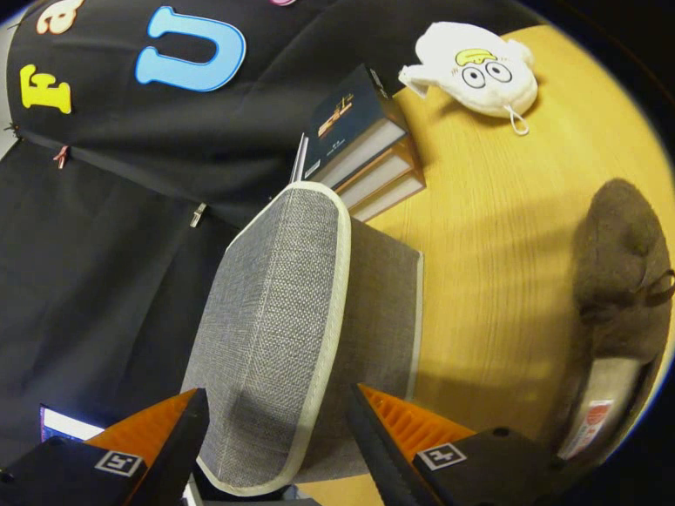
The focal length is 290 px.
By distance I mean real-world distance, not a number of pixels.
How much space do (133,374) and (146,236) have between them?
614mm

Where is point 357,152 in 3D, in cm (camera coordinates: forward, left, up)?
(33.1, -2.9, 14.0)

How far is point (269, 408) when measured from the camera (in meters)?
0.14

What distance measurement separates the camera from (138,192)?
0.95 m

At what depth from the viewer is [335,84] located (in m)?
0.61

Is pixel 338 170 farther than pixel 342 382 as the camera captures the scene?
Yes

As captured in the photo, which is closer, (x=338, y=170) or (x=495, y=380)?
(x=495, y=380)

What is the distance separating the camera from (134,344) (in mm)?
773

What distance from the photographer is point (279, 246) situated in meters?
0.19

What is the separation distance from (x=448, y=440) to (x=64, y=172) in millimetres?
1489

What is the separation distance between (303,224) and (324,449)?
0.635ft

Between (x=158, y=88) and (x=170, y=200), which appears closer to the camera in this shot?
(x=158, y=88)

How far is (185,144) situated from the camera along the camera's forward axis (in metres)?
0.82

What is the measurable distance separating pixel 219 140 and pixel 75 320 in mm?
901

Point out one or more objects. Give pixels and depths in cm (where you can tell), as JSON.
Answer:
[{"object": "yellow wooden table", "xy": [497, 238], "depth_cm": 25.9}, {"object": "grey fabric storage box", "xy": [385, 300], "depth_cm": 25.7}, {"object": "white-trimmed lid", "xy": [273, 325], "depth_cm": 16.6}, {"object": "white plush toy", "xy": [477, 70]}, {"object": "brown shoe", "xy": [620, 257]}]

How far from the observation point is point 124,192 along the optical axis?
91.5cm

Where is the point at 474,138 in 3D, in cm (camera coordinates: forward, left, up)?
(32.1, -18.9, 17.3)

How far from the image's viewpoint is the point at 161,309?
87.3cm
